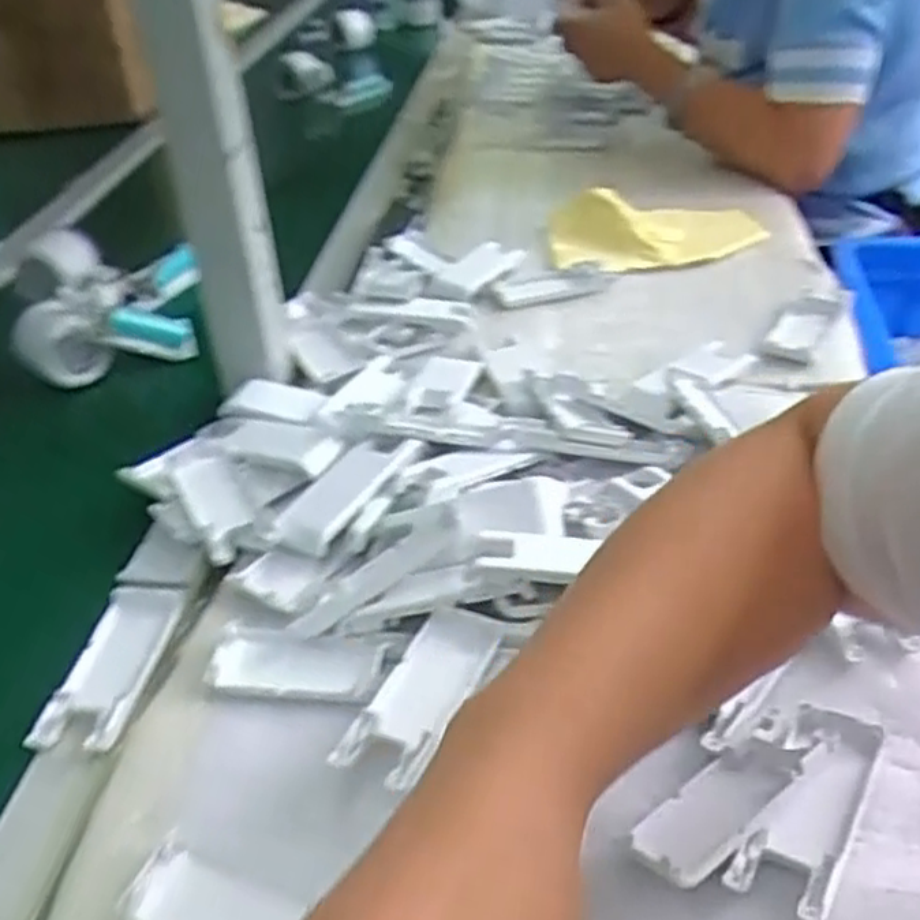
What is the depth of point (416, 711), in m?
0.454
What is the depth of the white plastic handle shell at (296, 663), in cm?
49.1
